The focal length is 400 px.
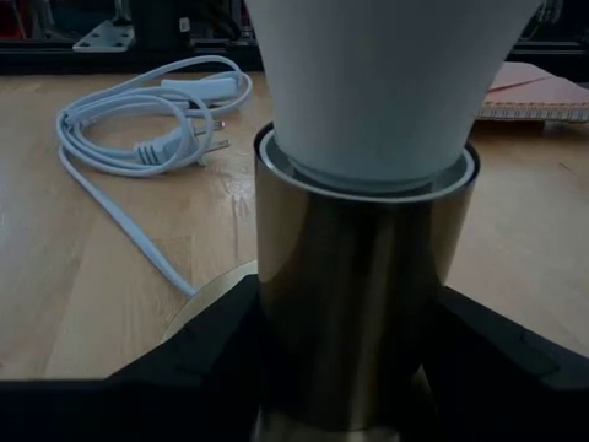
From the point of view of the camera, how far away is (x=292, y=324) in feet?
0.245

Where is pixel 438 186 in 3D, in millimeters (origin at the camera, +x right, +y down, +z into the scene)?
(22, -5, 61)

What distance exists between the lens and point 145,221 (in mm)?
204

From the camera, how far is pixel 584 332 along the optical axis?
0.149m

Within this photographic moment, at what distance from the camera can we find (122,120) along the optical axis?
317mm

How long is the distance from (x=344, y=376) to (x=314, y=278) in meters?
0.024

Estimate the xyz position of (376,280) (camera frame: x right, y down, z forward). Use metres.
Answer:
(0.013, 0.010, 0.064)

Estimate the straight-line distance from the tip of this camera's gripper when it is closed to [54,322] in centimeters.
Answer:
10.9

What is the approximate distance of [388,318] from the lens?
0.227 feet

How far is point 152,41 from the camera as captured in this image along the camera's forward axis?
16.64 inches

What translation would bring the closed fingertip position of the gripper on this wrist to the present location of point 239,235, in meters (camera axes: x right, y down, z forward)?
(-0.039, -0.013, 0.088)

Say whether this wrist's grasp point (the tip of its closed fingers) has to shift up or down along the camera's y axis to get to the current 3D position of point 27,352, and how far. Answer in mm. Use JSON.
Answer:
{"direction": "down", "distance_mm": 25}

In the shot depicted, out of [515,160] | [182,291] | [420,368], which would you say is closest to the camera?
[420,368]

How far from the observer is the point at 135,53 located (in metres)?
0.419

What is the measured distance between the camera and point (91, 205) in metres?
0.212

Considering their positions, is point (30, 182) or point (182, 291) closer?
point (182, 291)

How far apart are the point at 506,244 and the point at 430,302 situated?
0.144 meters

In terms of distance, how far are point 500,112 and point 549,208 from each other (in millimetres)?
112

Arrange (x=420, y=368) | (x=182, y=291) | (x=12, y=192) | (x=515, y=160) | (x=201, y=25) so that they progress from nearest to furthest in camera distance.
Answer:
(x=420, y=368) → (x=182, y=291) → (x=12, y=192) → (x=515, y=160) → (x=201, y=25)

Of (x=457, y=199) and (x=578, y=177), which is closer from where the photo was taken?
(x=457, y=199)

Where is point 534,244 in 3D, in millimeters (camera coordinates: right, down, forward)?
(121, 12, 196)

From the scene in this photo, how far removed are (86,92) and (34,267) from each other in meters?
0.255

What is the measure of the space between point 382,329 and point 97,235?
0.164m

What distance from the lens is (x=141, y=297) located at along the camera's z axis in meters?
0.159

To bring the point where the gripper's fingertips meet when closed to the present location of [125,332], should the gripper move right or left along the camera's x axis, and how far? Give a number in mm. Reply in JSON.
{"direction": "left", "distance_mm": 73}

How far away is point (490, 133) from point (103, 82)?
364mm

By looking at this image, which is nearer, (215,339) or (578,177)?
(215,339)
